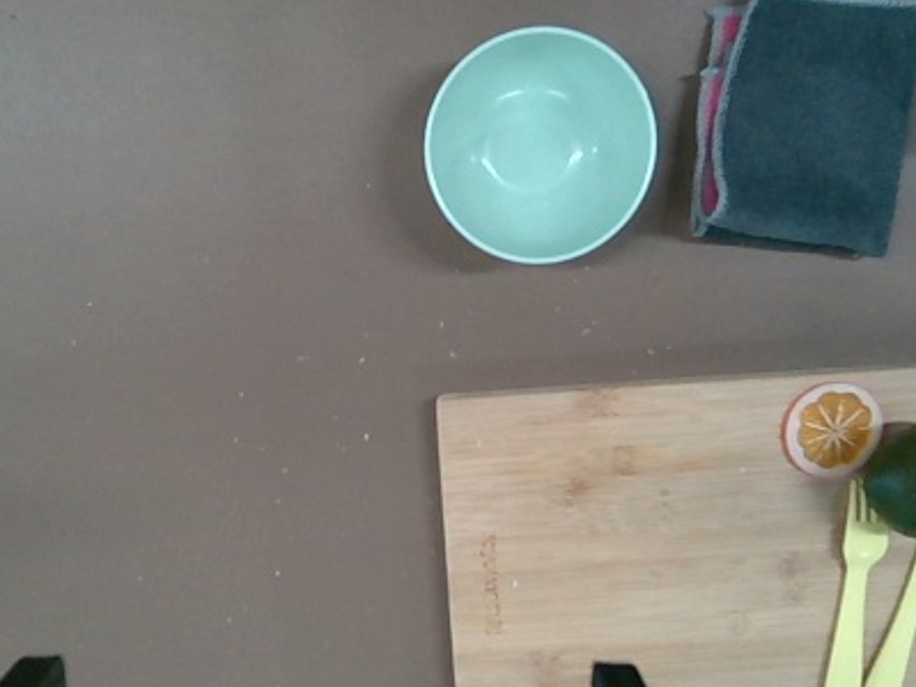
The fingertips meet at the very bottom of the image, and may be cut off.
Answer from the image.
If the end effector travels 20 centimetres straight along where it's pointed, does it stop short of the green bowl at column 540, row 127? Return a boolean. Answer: true
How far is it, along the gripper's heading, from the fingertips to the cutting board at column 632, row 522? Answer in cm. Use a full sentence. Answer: The approach depth from the fingertips to the cutting board at column 632, row 522 is about 37 centimetres.
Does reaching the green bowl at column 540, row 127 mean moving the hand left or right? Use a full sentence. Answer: With the gripper as reference, the green bowl at column 540, row 127 sits to the right.
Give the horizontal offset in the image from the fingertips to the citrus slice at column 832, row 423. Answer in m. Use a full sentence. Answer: The left/right gap between the gripper fingers and the citrus slice at column 832, row 423 measures 0.27 metres right.
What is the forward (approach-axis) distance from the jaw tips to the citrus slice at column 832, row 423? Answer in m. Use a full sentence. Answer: The forward offset of the citrus slice at column 832, row 423 from the gripper's fingertips along the gripper's axis is 0.35 metres.
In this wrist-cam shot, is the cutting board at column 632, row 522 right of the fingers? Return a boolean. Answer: true
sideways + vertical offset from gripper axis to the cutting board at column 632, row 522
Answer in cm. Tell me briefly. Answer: Shift 16 centimetres right and 8 centimetres down.
